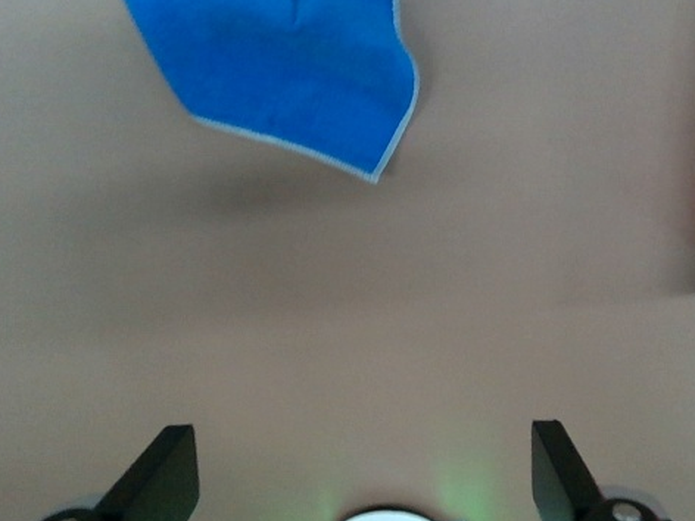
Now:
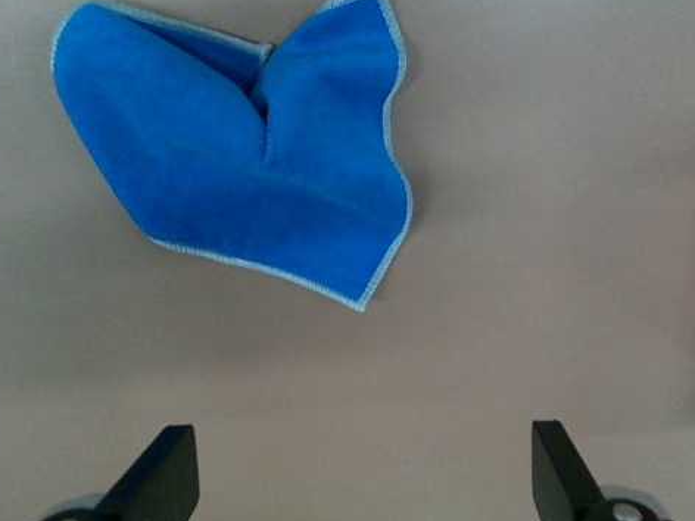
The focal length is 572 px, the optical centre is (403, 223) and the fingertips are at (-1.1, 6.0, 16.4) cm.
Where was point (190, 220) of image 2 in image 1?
[227, 99]
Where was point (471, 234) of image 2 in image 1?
[470, 111]
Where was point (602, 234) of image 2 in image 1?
[585, 112]
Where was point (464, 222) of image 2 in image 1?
[463, 99]
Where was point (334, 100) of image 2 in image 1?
out of view
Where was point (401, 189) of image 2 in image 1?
[409, 66]
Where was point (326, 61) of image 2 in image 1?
out of view
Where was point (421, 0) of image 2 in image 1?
out of view
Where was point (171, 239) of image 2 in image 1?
[210, 117]
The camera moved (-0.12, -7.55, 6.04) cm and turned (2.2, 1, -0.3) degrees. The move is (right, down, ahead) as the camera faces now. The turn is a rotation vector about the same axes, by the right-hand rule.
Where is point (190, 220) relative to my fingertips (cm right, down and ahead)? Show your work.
Same point in image 1: (227, 99)
Lens distortion: small
Without the rotation = (227, 99) rotated by (-2.2, -1, 0.3) degrees = (218, 120)
Shift in y = 120 - 220 = -100 px
Pixels from centre = 120 - 223 = -103 px
Depth = (focal length * move down - pixels from centre * move ahead) / shift = (572 * (-7.55) - (-103) * 6.04) / (-100) = (-4318.6 - (-622.12)) / (-100) = -3696.48 / (-100) = 37.0 cm
Right of the camera = (x - centre x) * depth / focal length = (190 - 403) * 37.0 / 572 = -13.8 cm
Down from the camera = (y - centre y) * depth / focal length = (220 - 223) * 37.0 / 572 = -0.2 cm
From the fingertips = (right, down, depth) - fingertips = (-13.8, -0.2, 37.0) - (-1.1, 6.0, 16.4) = (-12.7, -6.2, 20.6) cm
Between the fingers? no
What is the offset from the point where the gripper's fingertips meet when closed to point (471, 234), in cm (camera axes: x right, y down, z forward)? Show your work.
Same point in image 1: (470, 111)
Lens distortion: small
Without the rotation = (470, 111) rotated by (-2.2, -1, 0.3) degrees = (460, 134)
Shift in y = 134 - 234 = -100 px
Pixels from centre = 134 - 223 = -89 px
Depth = (focal length * move down - pixels from centre * move ahead) / shift = (572 * (-7.55) - (-89) * 6.04) / (-100) = (-4318.6 - (-537.56)) / (-100) = -3781.04 / (-100) = 37.8 cm
Right of the camera = (x - centre x) * depth / focal length = (471 - 403) * 37.8 / 572 = 4.5 cm
Down from the camera = (y - centre y) * depth / focal length = (234 - 223) * 37.8 / 572 = 0.7 cm
From the fingertips = (right, down, depth) - fingertips = (4.5, 0.7, 37.8) - (-1.1, 6.0, 16.4) = (5.6, -5.3, 21.4) cm
Between the fingers? no
